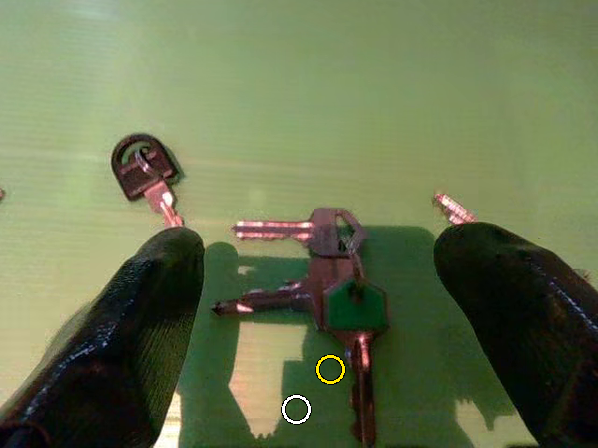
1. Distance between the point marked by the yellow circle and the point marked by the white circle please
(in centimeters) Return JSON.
{"answer_cm": 1.6}
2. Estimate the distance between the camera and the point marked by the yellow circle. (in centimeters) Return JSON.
{"answer_cm": 11.9}
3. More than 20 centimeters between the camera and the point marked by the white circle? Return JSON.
{"answer": false}
